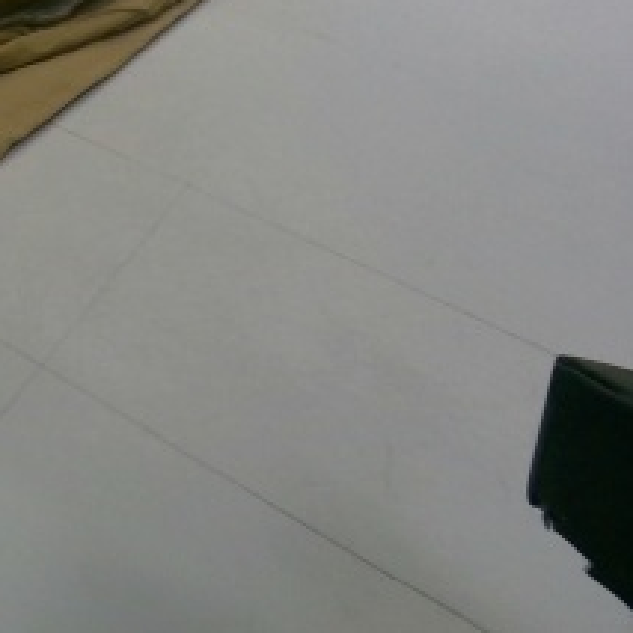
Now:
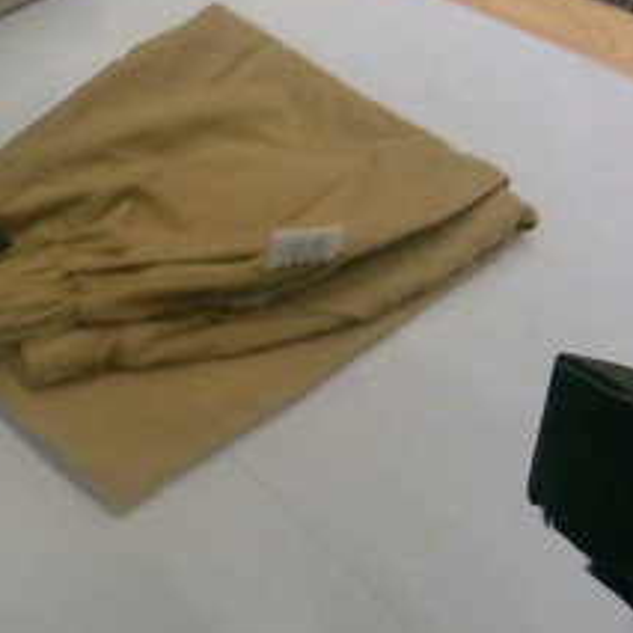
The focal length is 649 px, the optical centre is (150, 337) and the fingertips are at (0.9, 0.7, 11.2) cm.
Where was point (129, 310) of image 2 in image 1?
out of view
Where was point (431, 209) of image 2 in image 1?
out of view
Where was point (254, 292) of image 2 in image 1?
[55, 4]
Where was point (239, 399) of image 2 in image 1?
[57, 85]
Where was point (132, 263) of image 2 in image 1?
out of view
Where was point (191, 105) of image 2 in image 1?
out of view
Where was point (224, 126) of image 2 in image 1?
out of view
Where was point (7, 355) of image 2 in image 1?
out of view
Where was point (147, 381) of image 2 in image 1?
out of view
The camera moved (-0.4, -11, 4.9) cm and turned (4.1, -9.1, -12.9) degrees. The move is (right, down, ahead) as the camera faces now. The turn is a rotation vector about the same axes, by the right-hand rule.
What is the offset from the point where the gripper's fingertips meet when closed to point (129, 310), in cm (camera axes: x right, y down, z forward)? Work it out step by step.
Same point in image 1: out of view, so can't triangulate
Depth: about 22.7 cm
Right of the camera = (x - centre x) * depth / focal length = (129 - 150) * 22.7 / 649 = -0.7 cm
Down from the camera = (y - centre y) * depth / focal length = (310 - 337) * 22.7 / 649 = -0.9 cm
Offset = (right, down, depth) - fingertips = (-0.7, -0.9, 22.7) - (0.9, 0.7, 11.2) = (-1.6, -1.6, 11.5) cm
Between the fingers? no
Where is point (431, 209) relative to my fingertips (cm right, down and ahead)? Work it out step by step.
Same point in image 1: out of view, so can't triangulate
Depth: about 25.0 cm
Right of the camera = (x - centre x) * depth / focal length = (431 - 150) * 25.0 / 649 = 10.8 cm
Down from the camera = (y - centre y) * depth / focal length = (209 - 337) * 25.0 / 649 = -4.9 cm
Offset = (right, down, depth) - fingertips = (10.8, -4.9, 25.0) - (0.9, 0.7, 11.2) = (9.9, -5.6, 13.8) cm
Between the fingers? no
